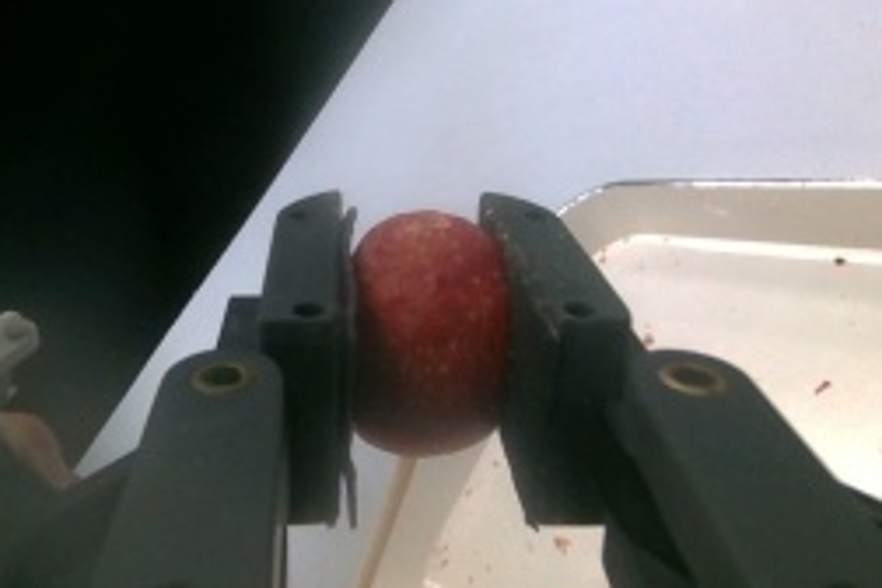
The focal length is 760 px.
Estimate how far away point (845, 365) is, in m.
0.165
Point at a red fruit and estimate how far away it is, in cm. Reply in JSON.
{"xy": [428, 257], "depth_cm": 9.0}
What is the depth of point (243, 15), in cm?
114.6
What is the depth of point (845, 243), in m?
0.180
